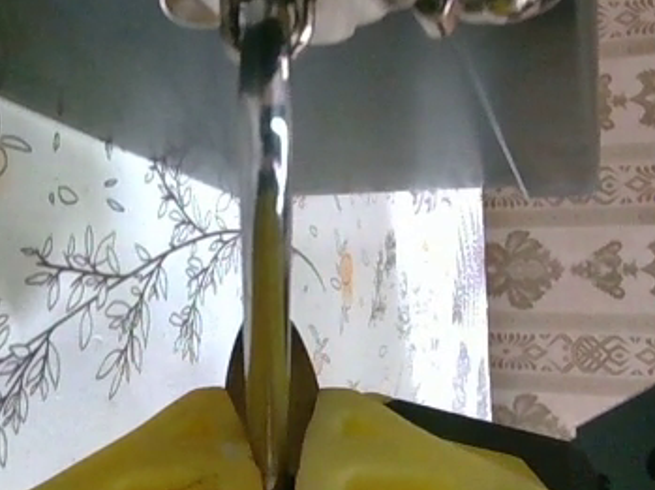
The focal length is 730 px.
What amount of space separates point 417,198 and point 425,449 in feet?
1.014

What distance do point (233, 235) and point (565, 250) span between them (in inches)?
20.23

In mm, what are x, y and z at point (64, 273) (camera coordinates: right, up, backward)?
(-45, -5, -124)

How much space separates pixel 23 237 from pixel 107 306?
0.026 meters

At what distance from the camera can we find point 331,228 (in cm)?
25.6

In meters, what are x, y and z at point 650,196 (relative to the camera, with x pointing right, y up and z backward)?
(0.265, 0.042, -0.622)

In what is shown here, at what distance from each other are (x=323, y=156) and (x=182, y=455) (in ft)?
0.240

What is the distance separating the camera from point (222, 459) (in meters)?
0.077

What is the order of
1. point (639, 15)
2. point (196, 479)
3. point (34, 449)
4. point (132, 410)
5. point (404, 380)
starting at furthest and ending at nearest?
1. point (639, 15)
2. point (404, 380)
3. point (132, 410)
4. point (34, 449)
5. point (196, 479)

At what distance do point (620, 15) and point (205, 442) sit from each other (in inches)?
25.21

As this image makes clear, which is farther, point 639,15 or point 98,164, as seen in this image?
point 639,15

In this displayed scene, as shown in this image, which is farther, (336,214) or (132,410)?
(336,214)

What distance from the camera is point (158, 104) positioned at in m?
0.112

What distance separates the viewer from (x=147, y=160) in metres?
0.147

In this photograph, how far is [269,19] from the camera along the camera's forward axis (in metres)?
0.064

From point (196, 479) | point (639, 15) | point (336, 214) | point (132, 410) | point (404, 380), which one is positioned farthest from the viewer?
point (639, 15)

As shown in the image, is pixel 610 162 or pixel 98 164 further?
pixel 610 162

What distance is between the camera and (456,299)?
48.2 cm

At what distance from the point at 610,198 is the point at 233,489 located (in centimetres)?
61.5

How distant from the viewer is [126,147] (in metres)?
0.137

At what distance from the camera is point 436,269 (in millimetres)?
427

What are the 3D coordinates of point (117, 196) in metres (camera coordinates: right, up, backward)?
(-0.040, 0.009, -0.138)

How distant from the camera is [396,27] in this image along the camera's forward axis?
0.083m
